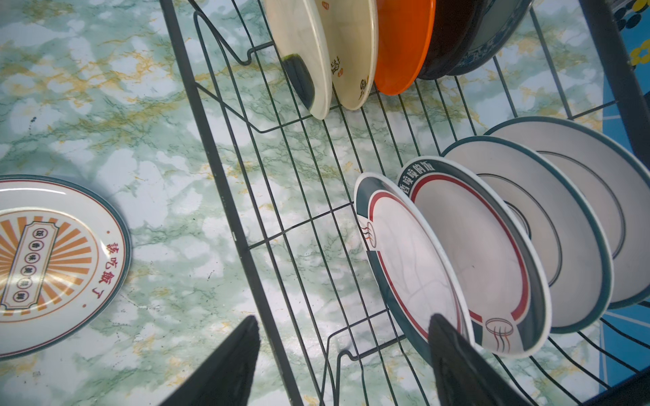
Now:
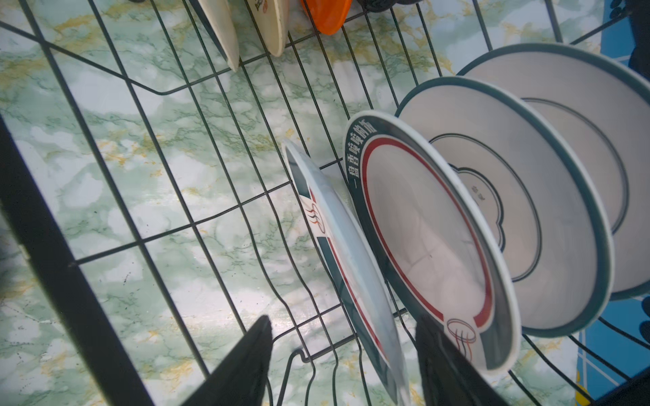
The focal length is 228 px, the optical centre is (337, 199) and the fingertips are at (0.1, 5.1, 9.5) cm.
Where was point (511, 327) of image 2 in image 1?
[544, 317]
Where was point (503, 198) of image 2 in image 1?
[531, 225]
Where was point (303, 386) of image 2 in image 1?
[347, 385]
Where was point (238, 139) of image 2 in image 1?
[309, 167]
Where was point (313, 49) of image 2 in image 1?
[370, 102]
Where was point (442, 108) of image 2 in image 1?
[483, 156]
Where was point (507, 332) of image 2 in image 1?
[541, 320]
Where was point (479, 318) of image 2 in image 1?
[516, 313]
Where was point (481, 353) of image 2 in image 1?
[518, 340]
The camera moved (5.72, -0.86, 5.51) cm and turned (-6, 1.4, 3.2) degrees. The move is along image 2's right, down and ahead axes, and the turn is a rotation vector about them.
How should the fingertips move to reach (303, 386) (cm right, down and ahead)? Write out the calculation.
Match in image 1: (347, 385)
Lens distortion: small
Without the rotation = (347, 385) rotated by (6, -1.4, -3.2) degrees = (350, 347)
Disparity in x = 350 - 303 = 47 px
Pixels from centre = 350 - 337 = 13 px
Depth = (focal length * move right - pixels from centre * move ahead) / disparity = (228 * 5.72 - 13 * 5.51) / 47 = (1304.16 - 71.63) / 47 = 1232.53 / 47 = 26.2 cm
Right of the camera ≈ -4.0 cm
Down from the camera ≈ 20.2 cm
Offset = (right, down, depth) - fingertips = (-4.0, 20.2, 26.2) - (0.1, 5.1, 9.5) = (-4.1, 15.1, 16.7) cm
Between the fingers? no
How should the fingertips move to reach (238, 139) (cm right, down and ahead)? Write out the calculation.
Match in image 1: (309, 167)
Lens distortion: small
Without the rotation = (309, 167) rotated by (6, -1.4, -3.2) degrees = (300, 144)
Disparity in x = 300 - 238 = 62 px
Pixels from centre = 300 - 337 = -37 px
Depth = (focal length * move right - pixels from centre * move ahead) / disparity = (228 * 5.72 - (-37) * 5.51) / 62 = (1304.16 - (-203.87)) / 62 = 1508.03 / 62 = 24.3 cm
Right of the camera ≈ -10.6 cm
Down from the camera ≈ -6.0 cm
Offset = (right, down, depth) - fingertips = (-10.6, -6.0, 24.3) - (0.1, 5.1, 9.5) = (-10.7, -11.1, 14.8) cm
Between the fingers? no
